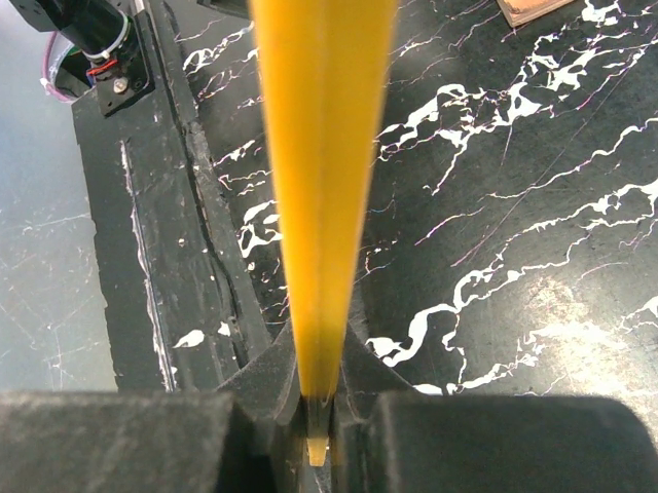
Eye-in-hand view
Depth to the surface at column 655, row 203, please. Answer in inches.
10.6 in
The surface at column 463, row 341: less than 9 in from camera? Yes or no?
no
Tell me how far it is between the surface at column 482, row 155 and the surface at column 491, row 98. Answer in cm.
4.6 cm
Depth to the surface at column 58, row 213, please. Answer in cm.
47.6 cm
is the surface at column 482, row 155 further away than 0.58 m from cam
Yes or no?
no
